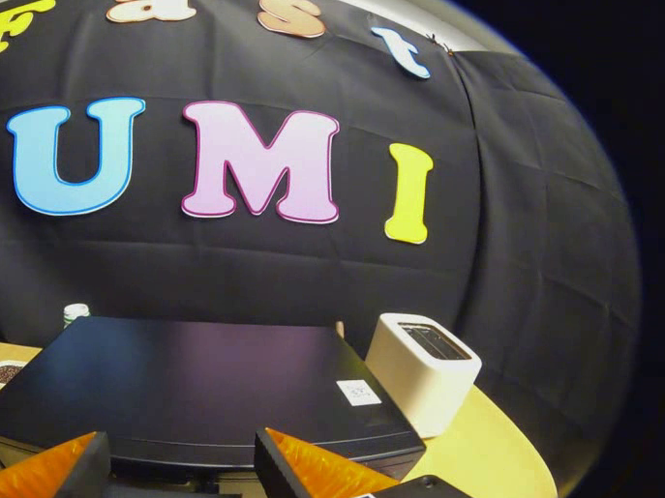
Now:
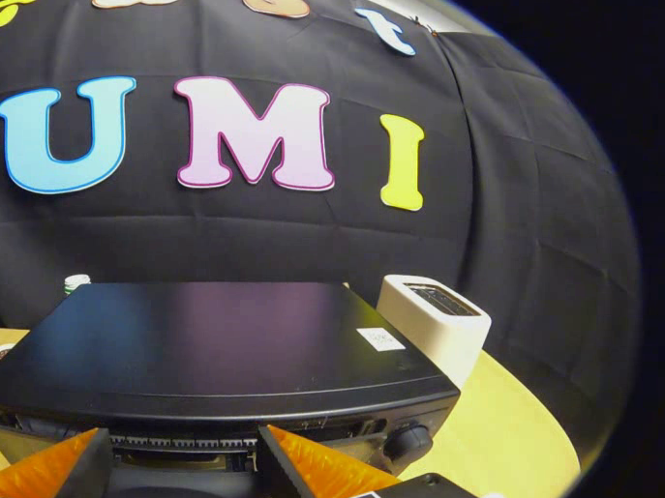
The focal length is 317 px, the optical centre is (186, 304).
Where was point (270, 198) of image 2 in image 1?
[273, 230]
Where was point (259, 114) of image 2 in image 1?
[267, 143]
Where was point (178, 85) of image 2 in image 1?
[187, 109]
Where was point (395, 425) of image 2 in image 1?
hidden
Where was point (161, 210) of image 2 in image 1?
[163, 237]
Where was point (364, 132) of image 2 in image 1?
[372, 162]
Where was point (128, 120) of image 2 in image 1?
[135, 144]
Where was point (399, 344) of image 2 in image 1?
[375, 398]
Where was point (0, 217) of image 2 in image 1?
[6, 234]
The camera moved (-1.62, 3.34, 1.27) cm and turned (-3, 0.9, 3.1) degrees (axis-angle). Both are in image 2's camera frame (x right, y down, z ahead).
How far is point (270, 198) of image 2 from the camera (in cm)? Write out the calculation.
In image 1: (273, 230)
Lens distortion: too large to triangulate
Estimated depth ≈ 65.3 cm
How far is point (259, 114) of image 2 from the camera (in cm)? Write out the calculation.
In image 1: (267, 143)
Lens distortion: too large to triangulate
Estimated depth ≈ 57.5 cm
